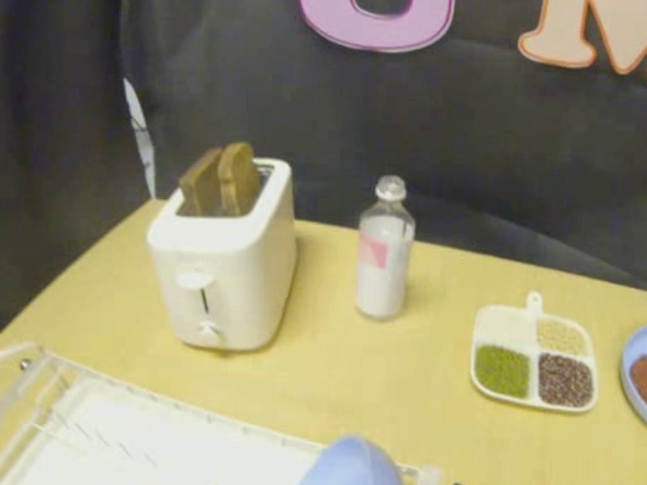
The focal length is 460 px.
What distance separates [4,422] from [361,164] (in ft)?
2.436

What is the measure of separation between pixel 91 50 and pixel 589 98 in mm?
814

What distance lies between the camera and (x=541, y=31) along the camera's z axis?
0.584 m

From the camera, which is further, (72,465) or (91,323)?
(91,323)

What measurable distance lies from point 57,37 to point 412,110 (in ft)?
2.012

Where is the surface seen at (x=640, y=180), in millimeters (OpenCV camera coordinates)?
(520, -145, 640)

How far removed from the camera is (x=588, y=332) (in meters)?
0.536

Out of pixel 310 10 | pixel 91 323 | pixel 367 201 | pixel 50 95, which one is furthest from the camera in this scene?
pixel 367 201

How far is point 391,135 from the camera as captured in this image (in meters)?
0.801

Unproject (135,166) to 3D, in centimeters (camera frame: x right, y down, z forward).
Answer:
(-36.5, -18.3, 84.9)

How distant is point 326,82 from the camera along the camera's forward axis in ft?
2.549

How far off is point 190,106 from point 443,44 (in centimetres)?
48.0

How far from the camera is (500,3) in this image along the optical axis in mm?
583

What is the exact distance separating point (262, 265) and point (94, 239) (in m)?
0.465

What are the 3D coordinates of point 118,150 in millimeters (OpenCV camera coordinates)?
(-379, -209, 794)

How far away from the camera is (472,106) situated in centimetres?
71.1

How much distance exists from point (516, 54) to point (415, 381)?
1.884 ft

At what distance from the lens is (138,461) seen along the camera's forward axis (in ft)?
1.196

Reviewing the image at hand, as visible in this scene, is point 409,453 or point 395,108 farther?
point 395,108

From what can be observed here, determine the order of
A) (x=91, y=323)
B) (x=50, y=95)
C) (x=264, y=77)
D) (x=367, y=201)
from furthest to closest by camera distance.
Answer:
1. (x=367, y=201)
2. (x=264, y=77)
3. (x=50, y=95)
4. (x=91, y=323)

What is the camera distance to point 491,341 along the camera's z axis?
1.679 ft

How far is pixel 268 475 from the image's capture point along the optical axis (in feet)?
1.179
